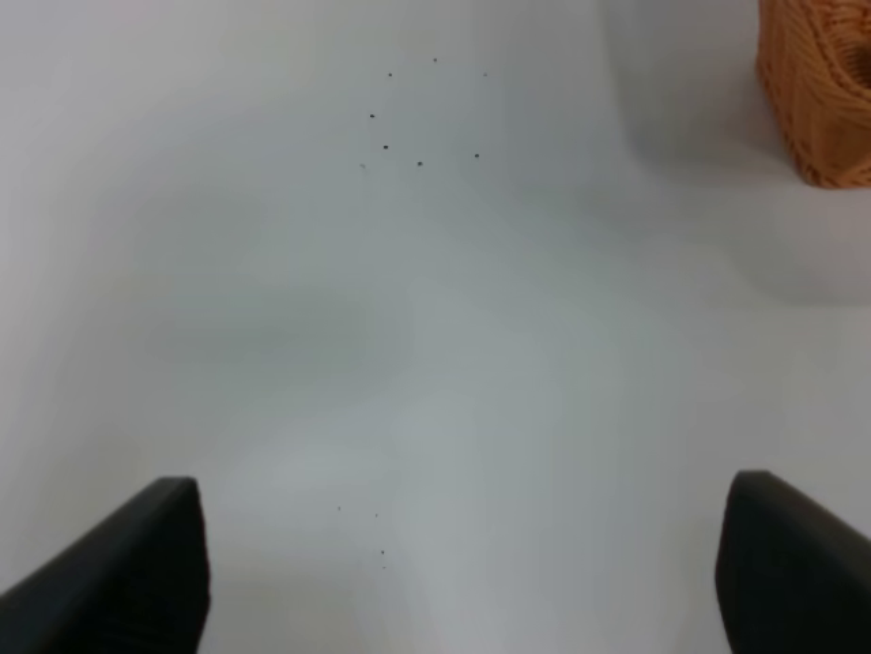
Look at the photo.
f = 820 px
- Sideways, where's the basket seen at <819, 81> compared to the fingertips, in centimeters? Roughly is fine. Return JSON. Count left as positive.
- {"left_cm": -18}
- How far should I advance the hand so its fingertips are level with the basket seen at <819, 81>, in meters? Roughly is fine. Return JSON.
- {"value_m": 0.31}
